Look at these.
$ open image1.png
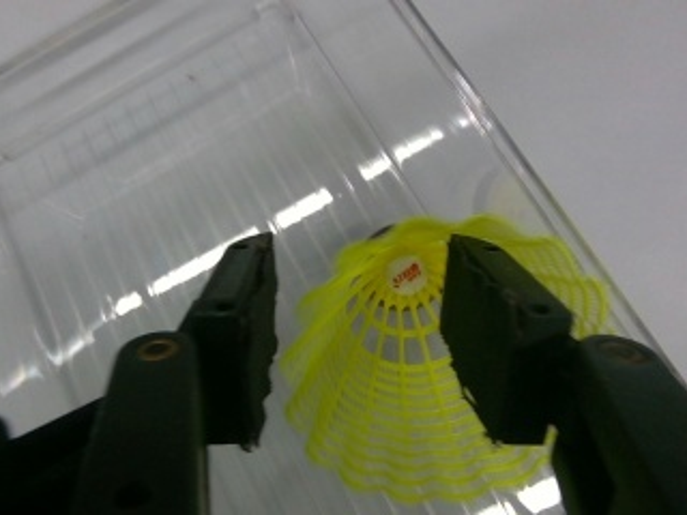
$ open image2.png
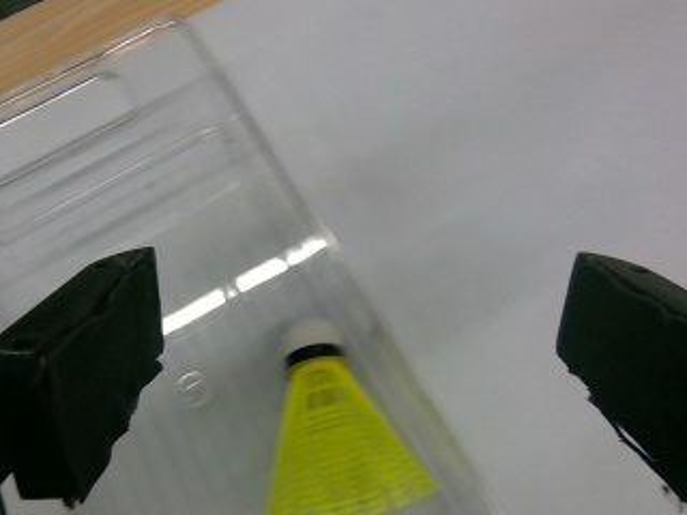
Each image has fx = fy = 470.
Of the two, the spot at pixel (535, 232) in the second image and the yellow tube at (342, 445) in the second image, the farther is the spot at pixel (535, 232) in the second image.
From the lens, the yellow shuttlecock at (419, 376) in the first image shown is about 15.7 cm away.
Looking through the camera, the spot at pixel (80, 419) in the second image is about 6.4 cm away.
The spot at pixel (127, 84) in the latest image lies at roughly 26.4 cm from the camera.
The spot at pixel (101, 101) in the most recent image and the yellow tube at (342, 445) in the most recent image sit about 23.0 cm from each other.
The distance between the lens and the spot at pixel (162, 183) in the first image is 17.8 cm.
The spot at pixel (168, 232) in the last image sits 23.5 cm from the camera.
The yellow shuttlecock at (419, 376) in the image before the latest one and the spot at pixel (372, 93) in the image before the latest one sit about 10.5 cm from each other.
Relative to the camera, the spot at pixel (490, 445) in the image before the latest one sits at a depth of 15.0 cm.
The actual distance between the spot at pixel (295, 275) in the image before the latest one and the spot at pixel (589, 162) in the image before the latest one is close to 11.1 cm.
